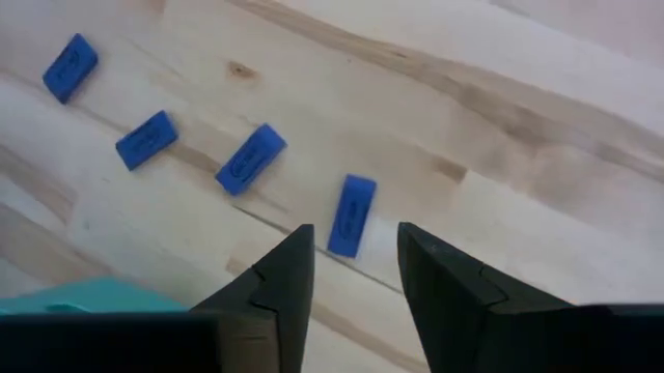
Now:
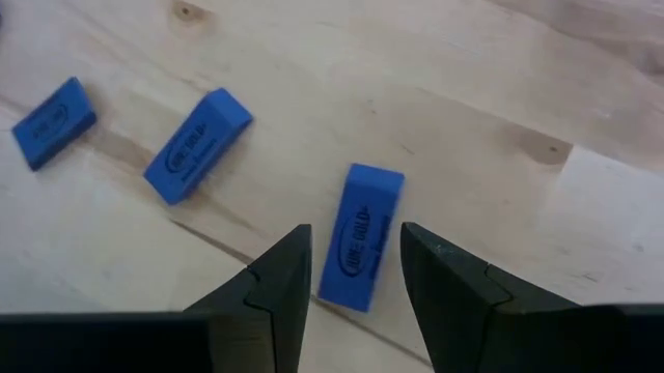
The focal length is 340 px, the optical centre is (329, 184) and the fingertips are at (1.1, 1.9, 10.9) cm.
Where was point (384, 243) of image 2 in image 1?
[365, 221]
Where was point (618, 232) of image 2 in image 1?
[488, 216]
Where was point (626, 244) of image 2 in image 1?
[491, 221]
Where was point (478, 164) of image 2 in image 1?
[416, 177]
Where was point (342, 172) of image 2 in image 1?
[341, 178]
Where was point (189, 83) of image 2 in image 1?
[243, 118]
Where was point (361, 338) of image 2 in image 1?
[353, 275]
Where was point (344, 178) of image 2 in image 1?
[343, 182]
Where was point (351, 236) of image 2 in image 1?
[346, 216]
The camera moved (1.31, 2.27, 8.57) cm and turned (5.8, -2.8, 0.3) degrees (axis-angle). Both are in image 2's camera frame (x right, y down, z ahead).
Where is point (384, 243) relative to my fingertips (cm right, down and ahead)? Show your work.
Same point in image 1: (365, 221)
Lens distortion: small
Without the rotation = (365, 221) rotated by (-5.8, 2.8, -0.3) degrees = (383, 256)
Parallax in y = 256 - 243 = 13 px
Pixels from centre = 256 - 184 = 72 px
Depth = (focal length * move down - pixels from centre * move ahead) / parallax = (340 * 2.27 - 72 * 8.57) / 13 = (771.8 - 617.04) / 13 = 154.76 / 13 = 11.9 cm
Right of the camera = (x - centre x) * depth / focal length = (384 - 329) * 11.9 / 340 = 1.9 cm
Down from the camera = (y - centre y) * depth / focal length = (243 - 184) * 11.9 / 340 = 2.1 cm
From the fingertips = (right, down, depth) - fingertips = (1.9, 2.1, 11.9) - (1.1, 1.9, 10.9) = (0.8, 0.2, 1.0) cm
Between the fingers? maybe
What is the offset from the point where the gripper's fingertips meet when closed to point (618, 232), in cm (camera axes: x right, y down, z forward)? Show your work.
Same point in image 1: (488, 216)
Lens distortion: small
Without the rotation = (488, 216) rotated by (-5.8, 2.8, -0.3) degrees = (512, 252)
Parallax in x = 512 - 618 = -106 px
Pixels from centre = 512 - 329 = 183 px
Depth = (focal length * move right - pixels from centre * move ahead) / parallax = (340 * 1.31 - 183 * 8.57) / (-106) = (445.4 - 1568.31) / (-106) = -1122.91 / (-106) = 10.6 cm
Right of the camera: about 9.2 cm
Down from the camera: about 1.5 cm
From the fingertips = (right, down, depth) - fingertips = (9.2, 1.5, 10.6) - (1.1, 1.9, 10.9) = (8.1, -0.4, -0.3) cm
Between the fingers? no
